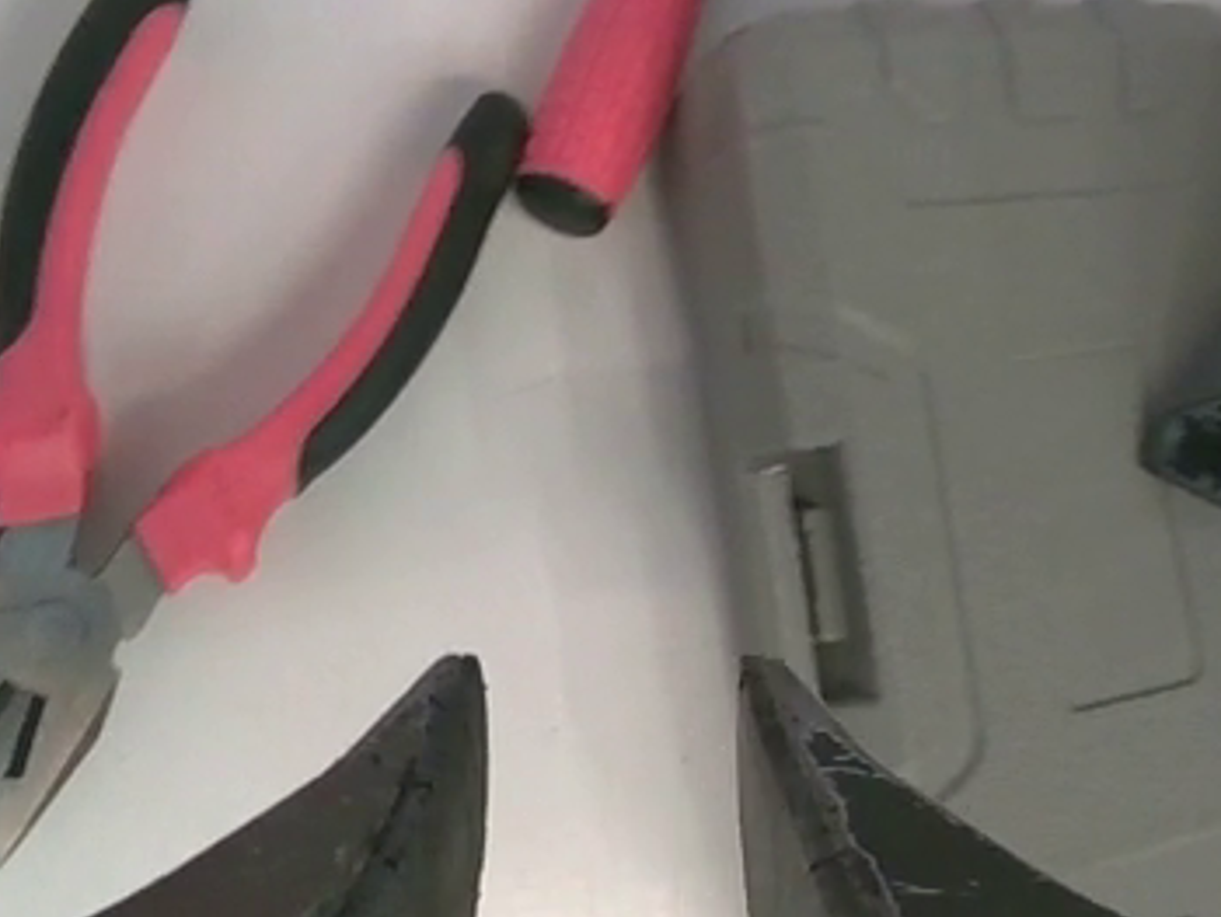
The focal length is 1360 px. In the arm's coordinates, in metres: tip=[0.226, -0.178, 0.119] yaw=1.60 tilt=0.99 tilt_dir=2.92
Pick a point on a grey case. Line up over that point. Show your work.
Grey case: pixel (971, 221)
Spot straight below the gripper: (408, 669)
Offset right in the image ≈ 0.090 m
Offset up in the image ≈ 0.079 m
Image right, in the arm's axes = (cos(yaw), sin(yaw)) = (cos(1.60), sin(1.60)) = (-0.029, 1.000)
Image up, in the arm's axes = (-sin(yaw), cos(yaw)) = (-1.000, -0.029)
Move = offset right × image right + offset up × image up = 0.090 × (-0.029, 1.000) + 0.079 × (-1.000, -0.029) = (-0.082, 0.088) m
Goal = tip + move = (0.226, -0.178) + (-0.082, 0.088) = (0.144, -0.090) m
Length of the move = √((-0.082)² + 0.088²) = 0.120 m
Lined up before the move (within 0.02 m)? 0.120 ≥ 0.02, so no
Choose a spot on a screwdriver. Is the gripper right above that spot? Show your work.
Screwdriver: pixel (605, 106)
Spot straight below the gripper: (408, 669)
Offset right in the image ≈ 0.031 m
Offset up in the image ≈ 0.102 m
Image right, in the arm's axes = (cos(yaw), sin(yaw)) = (cos(1.60), sin(1.60)) = (-0.029, 1.000)
Image up, in the arm's axes = (-sin(yaw), cos(yaw)) = (-1.000, -0.029)
Move = offset right × image right + offset up × image up = 0.031 × (-0.029, 1.000) + 0.102 × (-1.000, -0.029) = (-0.103, 0.028) m
Goal = tip + move = (0.226, -0.178) + (-0.103, 0.028) = (0.123, -0.150) m
Length of the move = √((-0.103)² + 0.028²) = 0.107 m
Lined up (within 0.02 m)? 0.107 ≥ 0.02, so no
